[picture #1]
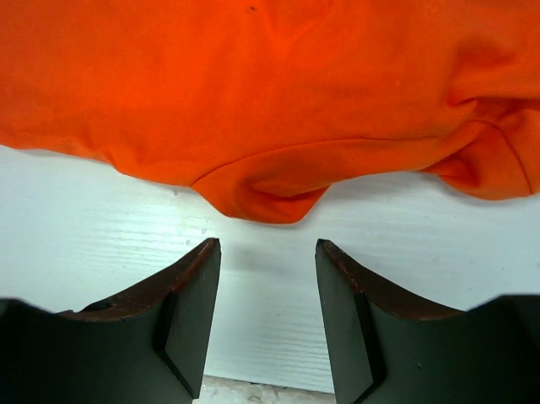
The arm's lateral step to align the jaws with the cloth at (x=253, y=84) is 0.006 m left.
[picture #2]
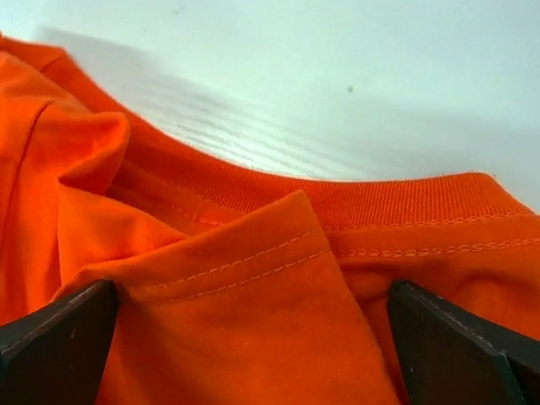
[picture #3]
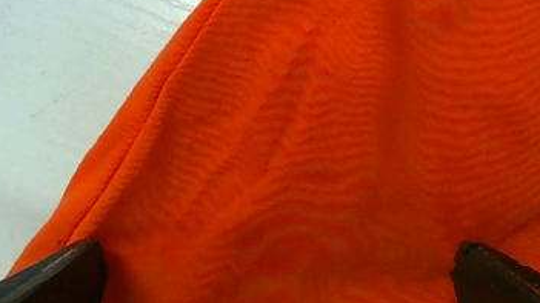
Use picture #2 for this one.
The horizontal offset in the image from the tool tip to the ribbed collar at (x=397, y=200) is 0.045 m right.
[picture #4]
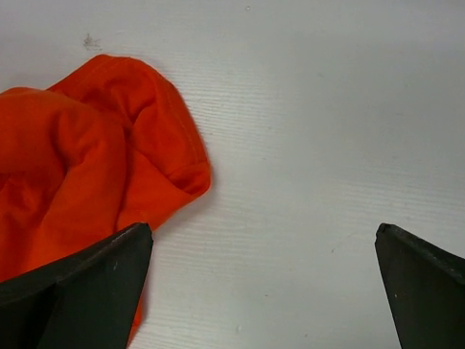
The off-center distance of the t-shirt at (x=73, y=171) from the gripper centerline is 0.141 m left.
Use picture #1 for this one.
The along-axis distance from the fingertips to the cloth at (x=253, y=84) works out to 0.049 m.
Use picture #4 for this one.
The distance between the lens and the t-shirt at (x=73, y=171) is 0.279 m.
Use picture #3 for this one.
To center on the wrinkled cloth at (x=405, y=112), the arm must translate right.
